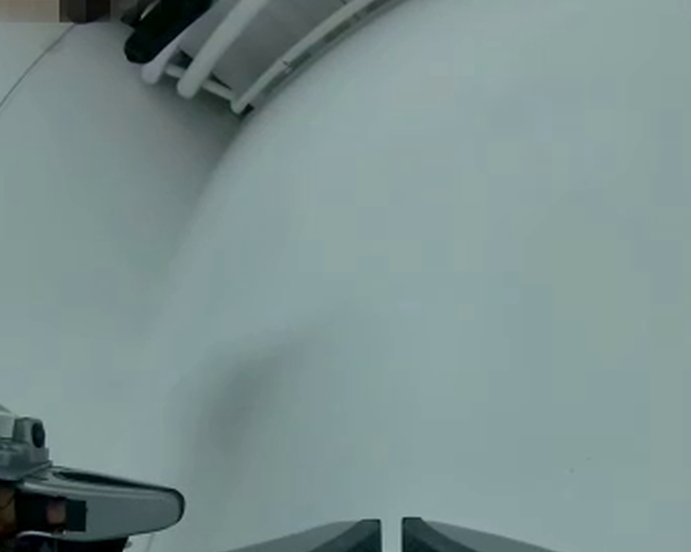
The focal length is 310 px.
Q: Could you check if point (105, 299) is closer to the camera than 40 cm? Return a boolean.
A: False
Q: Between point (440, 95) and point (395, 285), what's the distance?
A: Roughly 24.2 cm.
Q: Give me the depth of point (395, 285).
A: Roughly 22.2 cm.
